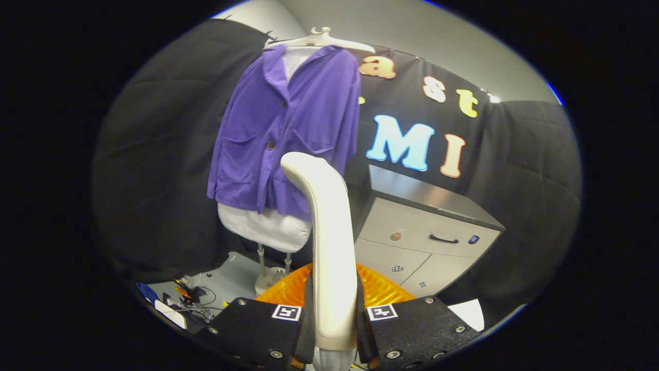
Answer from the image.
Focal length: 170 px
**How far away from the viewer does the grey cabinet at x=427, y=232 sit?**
About 41.6 centimeters

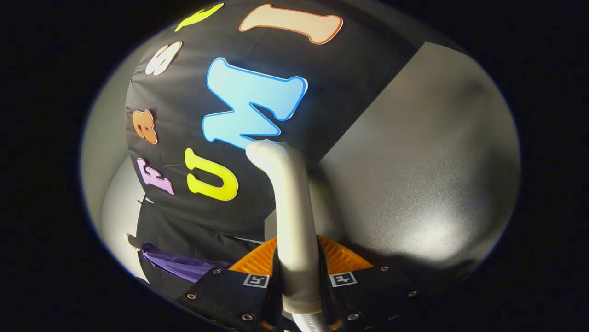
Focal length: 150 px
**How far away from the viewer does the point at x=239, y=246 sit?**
About 102.4 centimeters

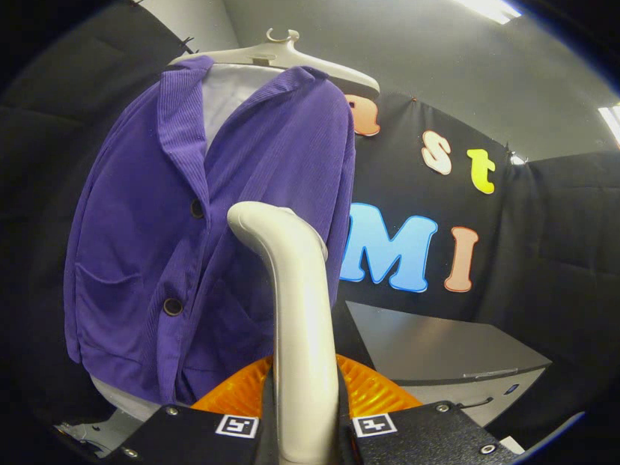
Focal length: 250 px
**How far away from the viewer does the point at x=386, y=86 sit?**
About 96.6 centimeters

